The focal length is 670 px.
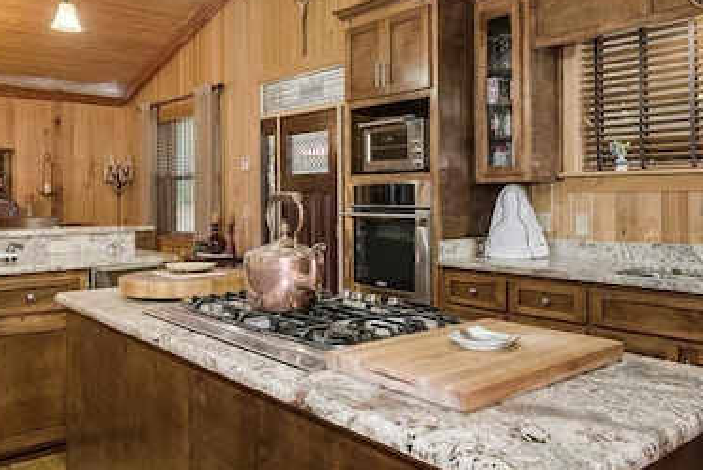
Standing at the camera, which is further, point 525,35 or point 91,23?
point 91,23

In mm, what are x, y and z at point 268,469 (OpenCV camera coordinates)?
(-159, 461, 1350)

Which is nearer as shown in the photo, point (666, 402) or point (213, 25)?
point (666, 402)

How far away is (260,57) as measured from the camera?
19.5 ft

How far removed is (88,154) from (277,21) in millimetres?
3992

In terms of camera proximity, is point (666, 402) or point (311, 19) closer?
point (666, 402)

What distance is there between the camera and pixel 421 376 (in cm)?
110

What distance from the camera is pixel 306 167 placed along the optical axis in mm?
5287

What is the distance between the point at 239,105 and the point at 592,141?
12.0 ft

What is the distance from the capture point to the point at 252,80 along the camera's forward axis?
6.03 m

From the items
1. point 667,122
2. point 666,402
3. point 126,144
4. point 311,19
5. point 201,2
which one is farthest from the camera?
point 126,144

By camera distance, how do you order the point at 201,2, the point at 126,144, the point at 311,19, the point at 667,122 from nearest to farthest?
1. the point at 667,122
2. the point at 311,19
3. the point at 201,2
4. the point at 126,144

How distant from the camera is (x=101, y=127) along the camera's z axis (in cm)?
872

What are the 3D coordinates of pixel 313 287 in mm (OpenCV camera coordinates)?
(-95, 138, 1800)

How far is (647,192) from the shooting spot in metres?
3.24

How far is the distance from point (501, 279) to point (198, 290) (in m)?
1.60

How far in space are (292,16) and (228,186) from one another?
172cm

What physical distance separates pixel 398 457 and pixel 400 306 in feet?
2.78

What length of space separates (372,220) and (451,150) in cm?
72

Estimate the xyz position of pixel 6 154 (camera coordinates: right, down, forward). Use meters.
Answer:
(-3.93, -0.93, 8.21)

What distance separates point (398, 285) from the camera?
12.7 ft

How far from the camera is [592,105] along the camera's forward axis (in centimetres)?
346

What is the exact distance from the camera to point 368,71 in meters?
4.10
